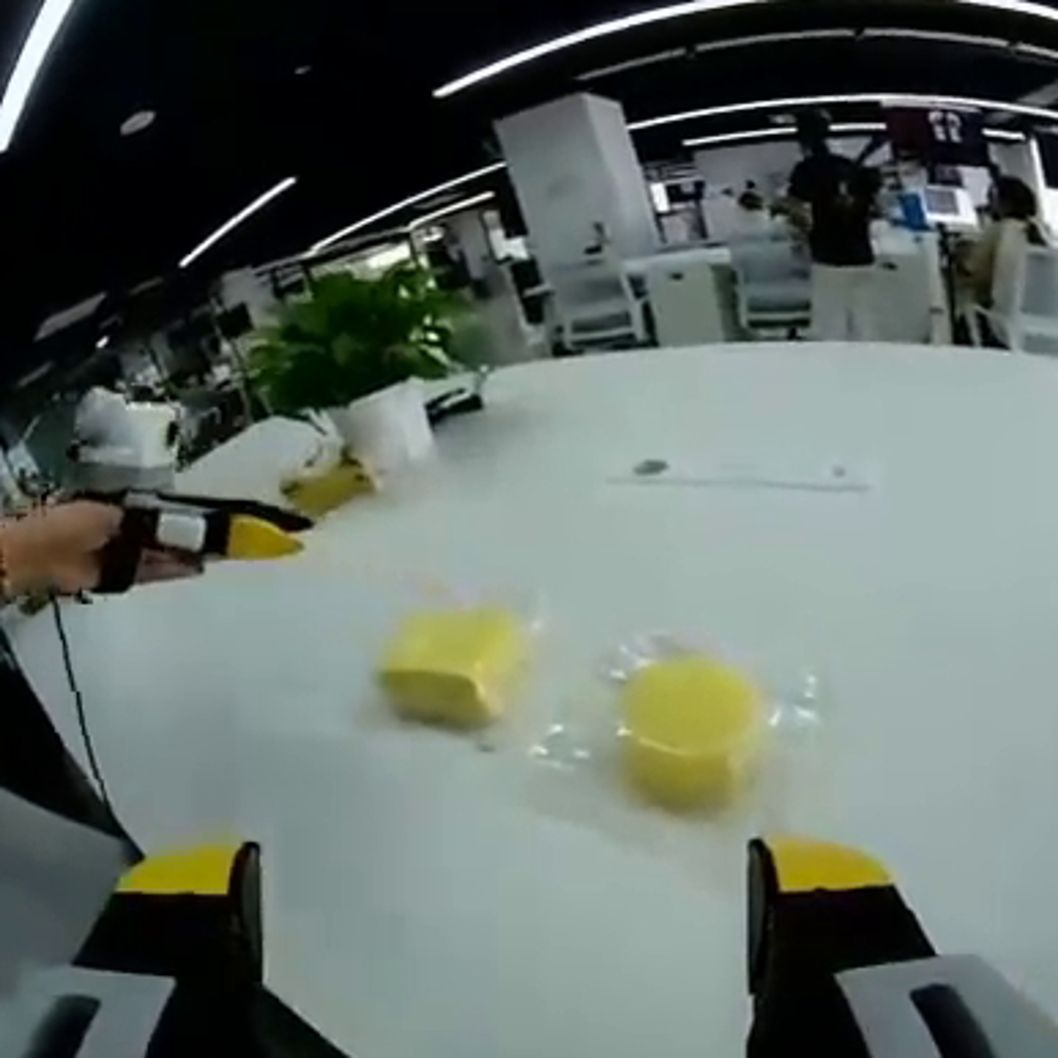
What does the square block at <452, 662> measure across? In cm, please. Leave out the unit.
9.6

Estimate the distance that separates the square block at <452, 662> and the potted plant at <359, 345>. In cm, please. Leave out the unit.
57.5

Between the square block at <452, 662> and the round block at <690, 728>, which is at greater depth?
square block

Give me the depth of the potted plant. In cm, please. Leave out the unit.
75.2

